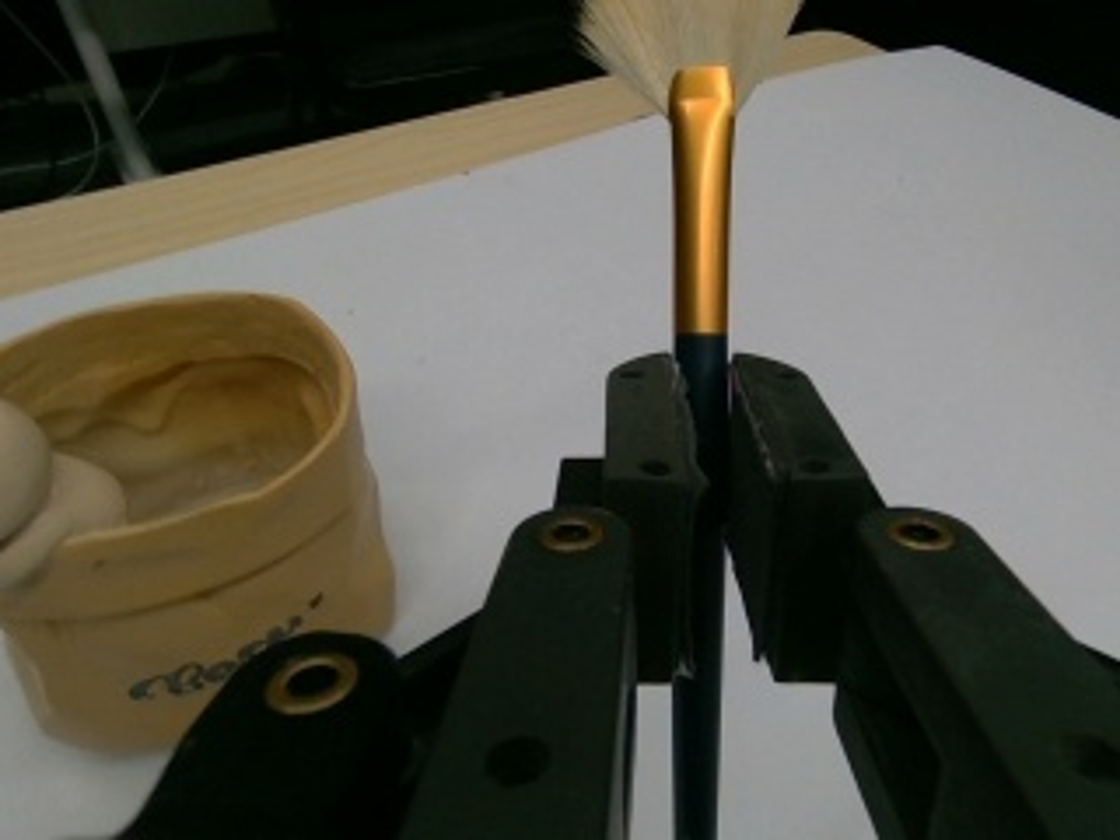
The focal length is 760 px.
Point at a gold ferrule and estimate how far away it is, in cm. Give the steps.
Pixel: (698, 113)
Endpoints: (701, 68), (701, 334)
Size in pixels = 334 - 68 = 266 px
Real size ≈ 3.2 cm
Distance = focal length · real size / size in pixels = 760 · 3.2 / 266 = 9.1 cm
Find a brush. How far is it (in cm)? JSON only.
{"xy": [691, 50], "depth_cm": 9.5}
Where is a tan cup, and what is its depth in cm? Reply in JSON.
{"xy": [183, 390], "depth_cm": 18.1}
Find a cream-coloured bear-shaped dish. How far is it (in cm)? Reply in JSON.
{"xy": [8, 498], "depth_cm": 11.3}
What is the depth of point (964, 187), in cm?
40.3
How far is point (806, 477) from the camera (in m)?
0.077
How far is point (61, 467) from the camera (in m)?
0.126
